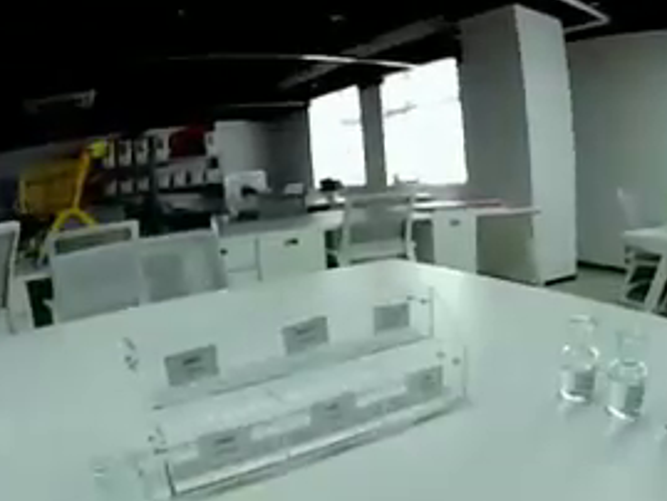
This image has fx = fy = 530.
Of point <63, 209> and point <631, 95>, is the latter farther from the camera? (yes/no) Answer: yes
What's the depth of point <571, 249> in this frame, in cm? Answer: 465 cm
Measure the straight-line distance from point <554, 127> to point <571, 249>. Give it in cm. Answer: 115 cm
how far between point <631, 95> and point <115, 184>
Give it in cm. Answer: 540 cm
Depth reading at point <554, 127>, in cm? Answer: 444 cm
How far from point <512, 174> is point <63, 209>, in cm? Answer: 362 cm
